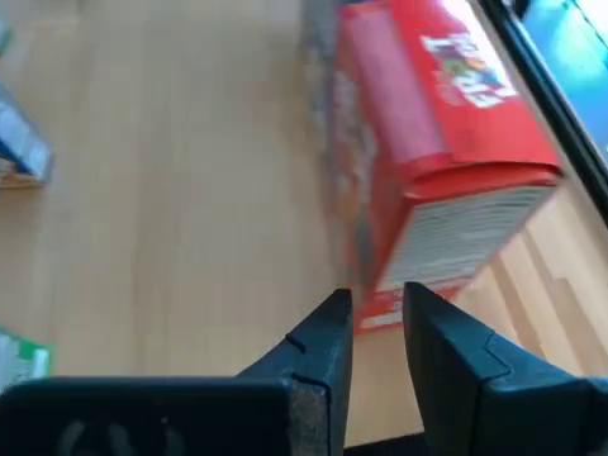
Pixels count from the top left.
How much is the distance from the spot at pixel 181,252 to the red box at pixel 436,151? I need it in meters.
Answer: About 0.158 m
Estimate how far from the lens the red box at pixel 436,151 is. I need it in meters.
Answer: About 0.093 m
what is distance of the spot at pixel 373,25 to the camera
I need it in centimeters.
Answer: About 11.5 cm
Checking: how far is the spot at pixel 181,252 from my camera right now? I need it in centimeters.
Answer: About 21.7 cm
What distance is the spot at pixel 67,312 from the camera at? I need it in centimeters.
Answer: About 35.1 cm
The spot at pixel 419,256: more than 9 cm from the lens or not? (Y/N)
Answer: Y
